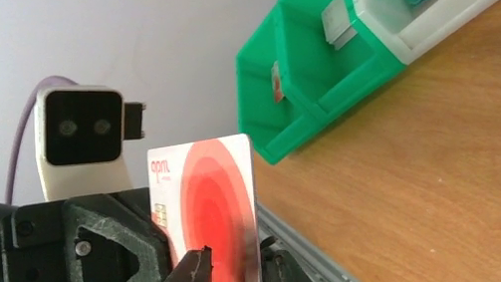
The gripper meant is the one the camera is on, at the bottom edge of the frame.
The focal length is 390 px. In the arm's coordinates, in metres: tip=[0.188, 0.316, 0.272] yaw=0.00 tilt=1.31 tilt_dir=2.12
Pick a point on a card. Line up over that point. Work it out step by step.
Card: pixel (209, 204)
Where the gripper would land: (237, 270)
Gap right in the picture: about -0.015 m
Gap up in the picture: about 0.021 m
Picture right, in the arm's axes = (cos(yaw), sin(yaw)) = (cos(0.00), sin(0.00)) = (1.000, 0.000)
Picture up, in the arm's axes = (-sin(yaw), cos(yaw)) = (0.000, 1.000)
Move = gap right * picture right + gap up * picture up = -0.015 * (1.000, 0.000) + 0.021 * (0.000, 1.000) = (-0.015, 0.021) m
New position = tip + move = (0.188, 0.316) + (-0.015, 0.021) = (0.173, 0.337) m
Length of the move = sqrt((-0.015)^2 + 0.021^2) = 0.026 m
Lined up already (within 0.02 m)? 0.026 >= 0.02, so no
